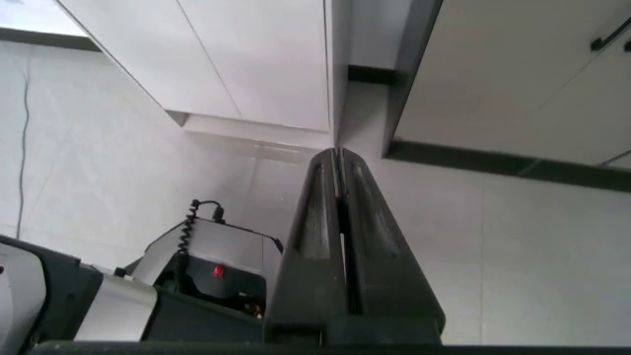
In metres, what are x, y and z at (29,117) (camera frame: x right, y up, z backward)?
(-1.008, 0.207, -1.134)

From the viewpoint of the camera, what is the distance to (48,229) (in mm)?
1073

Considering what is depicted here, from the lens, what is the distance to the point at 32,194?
109.4 centimetres

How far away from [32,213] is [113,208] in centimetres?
29.3

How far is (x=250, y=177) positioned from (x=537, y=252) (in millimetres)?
946

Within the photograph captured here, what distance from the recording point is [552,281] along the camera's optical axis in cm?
98.3

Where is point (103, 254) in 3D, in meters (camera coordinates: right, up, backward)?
(-0.689, -0.261, -1.049)

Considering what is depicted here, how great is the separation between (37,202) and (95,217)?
0.218 m

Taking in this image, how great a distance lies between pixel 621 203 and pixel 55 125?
190.6 cm

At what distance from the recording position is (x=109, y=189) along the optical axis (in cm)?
107.6

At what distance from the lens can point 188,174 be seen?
1.065m

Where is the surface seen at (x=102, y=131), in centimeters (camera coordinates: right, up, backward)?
(-72.9, 15.3, -110.5)

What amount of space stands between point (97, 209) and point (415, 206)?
1.054 m

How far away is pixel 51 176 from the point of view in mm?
1098

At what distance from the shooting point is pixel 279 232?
3.342 feet

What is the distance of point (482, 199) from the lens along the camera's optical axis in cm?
101.6

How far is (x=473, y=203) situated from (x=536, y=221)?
0.672 feet

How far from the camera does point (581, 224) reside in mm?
993
